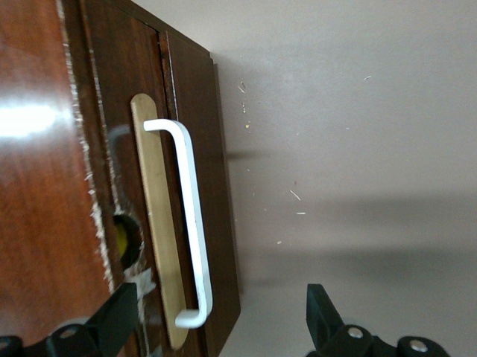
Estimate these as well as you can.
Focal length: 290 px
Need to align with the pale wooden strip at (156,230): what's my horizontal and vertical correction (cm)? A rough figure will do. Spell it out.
left by five centimetres, then up by two centimetres
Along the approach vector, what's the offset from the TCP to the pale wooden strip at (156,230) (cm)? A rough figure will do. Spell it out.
four centimetres
